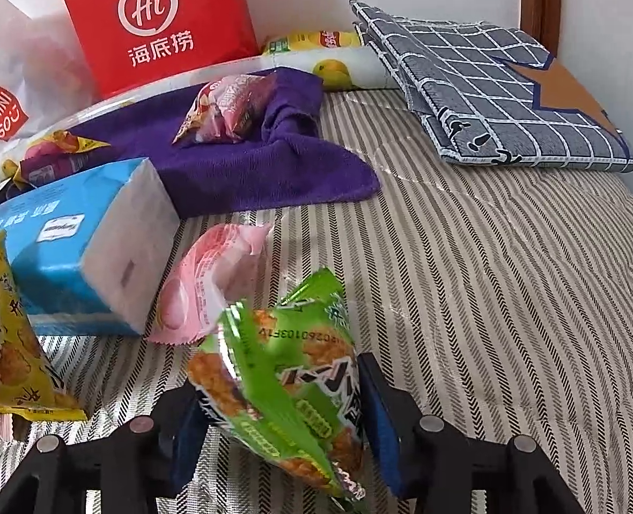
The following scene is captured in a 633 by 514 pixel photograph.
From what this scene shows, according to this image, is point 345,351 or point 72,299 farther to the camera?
point 72,299

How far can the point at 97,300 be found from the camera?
0.383ft

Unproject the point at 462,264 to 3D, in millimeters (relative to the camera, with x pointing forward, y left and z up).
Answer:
(160, -76, -3)

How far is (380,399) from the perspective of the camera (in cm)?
8.8

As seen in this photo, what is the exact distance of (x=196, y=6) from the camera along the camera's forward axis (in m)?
0.292

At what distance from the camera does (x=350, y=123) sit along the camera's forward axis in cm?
28.9

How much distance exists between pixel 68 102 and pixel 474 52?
1.824ft

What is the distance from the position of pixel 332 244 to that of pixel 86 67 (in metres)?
0.504

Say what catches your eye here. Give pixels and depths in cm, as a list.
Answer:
- blue tissue pack (76, 248): 10.7 cm
- green snack packet (286, 388): 8.1 cm
- red paper bag (157, 7): 28.4 cm
- folded checked cloth (495, 93): 25.2 cm
- pink packet (205, 281): 13.6 cm

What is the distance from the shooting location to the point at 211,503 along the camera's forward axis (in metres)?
0.090

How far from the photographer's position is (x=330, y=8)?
1.302 feet

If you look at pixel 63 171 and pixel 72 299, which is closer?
pixel 72 299

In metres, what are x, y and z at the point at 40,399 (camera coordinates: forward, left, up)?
(0.089, 0.111, -0.057)

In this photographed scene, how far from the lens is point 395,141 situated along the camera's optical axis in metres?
0.257

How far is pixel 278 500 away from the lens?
9.0 centimetres

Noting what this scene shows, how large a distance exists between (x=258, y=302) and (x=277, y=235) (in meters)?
0.047

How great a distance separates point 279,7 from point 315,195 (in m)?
0.392

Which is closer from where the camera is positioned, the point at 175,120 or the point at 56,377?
the point at 56,377
